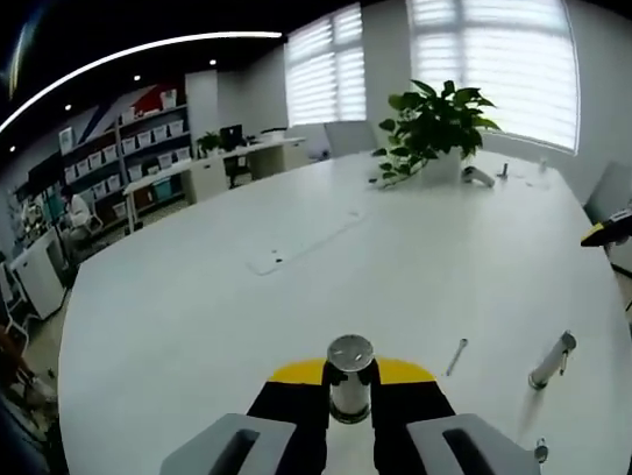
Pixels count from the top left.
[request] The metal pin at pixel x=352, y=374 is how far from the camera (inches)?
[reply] 3.6 in
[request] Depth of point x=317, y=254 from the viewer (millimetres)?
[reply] 414 mm
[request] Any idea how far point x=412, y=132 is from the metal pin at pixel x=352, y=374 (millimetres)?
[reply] 804 mm
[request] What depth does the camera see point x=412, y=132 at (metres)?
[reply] 0.716 m
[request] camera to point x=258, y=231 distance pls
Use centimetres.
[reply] 52.9 cm
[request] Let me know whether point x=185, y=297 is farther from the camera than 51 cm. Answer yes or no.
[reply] no
